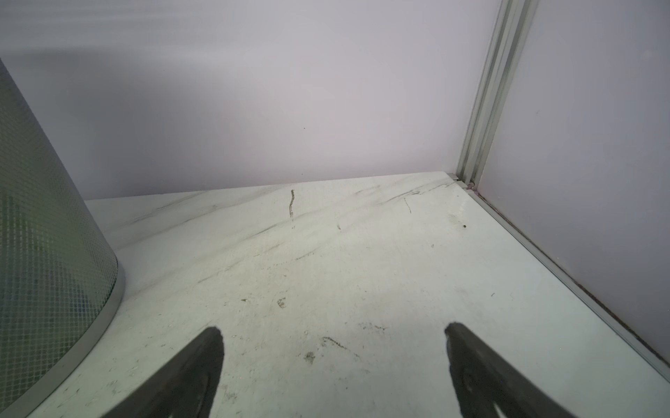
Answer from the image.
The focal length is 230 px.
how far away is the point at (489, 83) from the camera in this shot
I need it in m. 0.370
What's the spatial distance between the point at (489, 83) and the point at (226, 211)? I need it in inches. 17.6
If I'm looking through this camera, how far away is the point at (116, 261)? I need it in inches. 9.8
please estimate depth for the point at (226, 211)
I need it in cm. 35.0
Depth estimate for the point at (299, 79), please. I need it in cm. 35.1
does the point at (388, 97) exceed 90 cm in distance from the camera no
